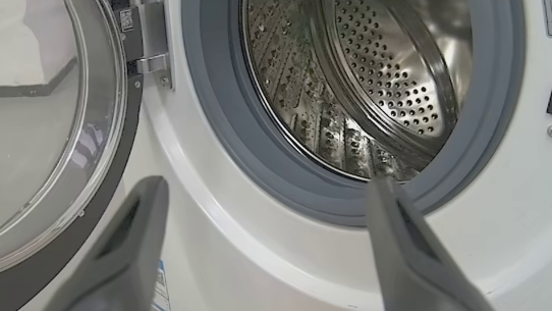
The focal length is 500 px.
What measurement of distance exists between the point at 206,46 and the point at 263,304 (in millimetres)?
288

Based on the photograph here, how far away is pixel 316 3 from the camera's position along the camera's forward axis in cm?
73.5

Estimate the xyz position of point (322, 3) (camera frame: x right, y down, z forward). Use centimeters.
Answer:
(6.9, -22.8, 73.7)

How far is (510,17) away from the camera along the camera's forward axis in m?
0.313

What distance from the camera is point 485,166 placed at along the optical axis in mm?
369

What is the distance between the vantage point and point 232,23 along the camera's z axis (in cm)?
54.1

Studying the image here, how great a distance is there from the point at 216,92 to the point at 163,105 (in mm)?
87

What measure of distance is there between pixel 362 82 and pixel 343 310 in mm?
394

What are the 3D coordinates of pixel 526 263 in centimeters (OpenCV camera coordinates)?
(17.4, 7.5, 36.4)

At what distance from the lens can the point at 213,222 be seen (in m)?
0.571

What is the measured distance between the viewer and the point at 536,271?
353mm

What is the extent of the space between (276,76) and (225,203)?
0.584 feet

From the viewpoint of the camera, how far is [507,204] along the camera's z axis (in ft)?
1.204

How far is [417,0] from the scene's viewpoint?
68.0 centimetres

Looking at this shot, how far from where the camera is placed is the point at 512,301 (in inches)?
14.52

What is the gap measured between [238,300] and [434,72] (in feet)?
1.343

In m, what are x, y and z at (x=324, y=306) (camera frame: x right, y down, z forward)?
(0.045, 0.144, 0.497)
